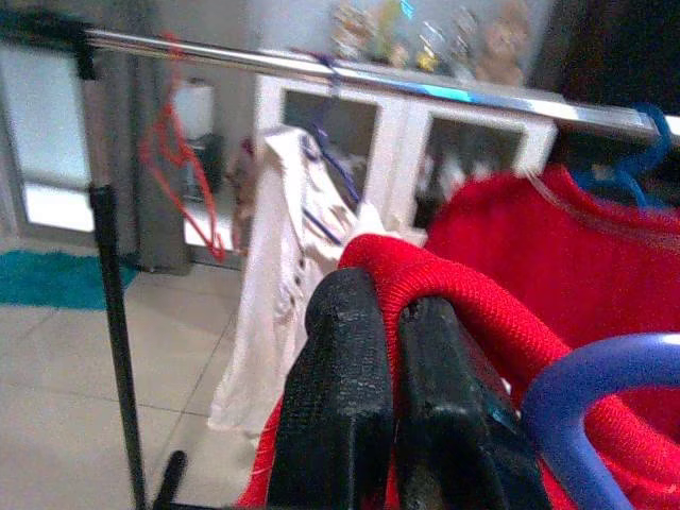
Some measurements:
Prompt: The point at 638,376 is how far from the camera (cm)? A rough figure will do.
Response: 6 centimeters

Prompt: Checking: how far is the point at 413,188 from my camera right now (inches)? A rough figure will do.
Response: 41 inches

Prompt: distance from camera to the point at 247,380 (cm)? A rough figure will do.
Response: 63 centimeters

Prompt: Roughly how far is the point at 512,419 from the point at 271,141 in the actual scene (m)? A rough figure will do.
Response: 0.45 meters

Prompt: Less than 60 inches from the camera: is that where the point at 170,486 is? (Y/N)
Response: Y

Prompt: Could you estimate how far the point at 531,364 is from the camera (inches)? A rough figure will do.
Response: 3 inches

